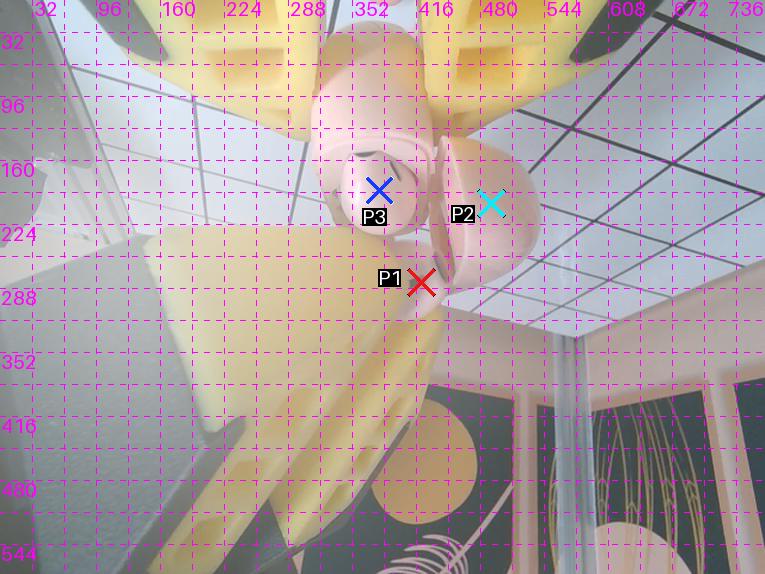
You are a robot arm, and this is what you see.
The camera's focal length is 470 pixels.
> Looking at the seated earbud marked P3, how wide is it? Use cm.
Approximately 1.3 cm.
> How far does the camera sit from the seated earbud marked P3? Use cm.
About 7.3 cm.
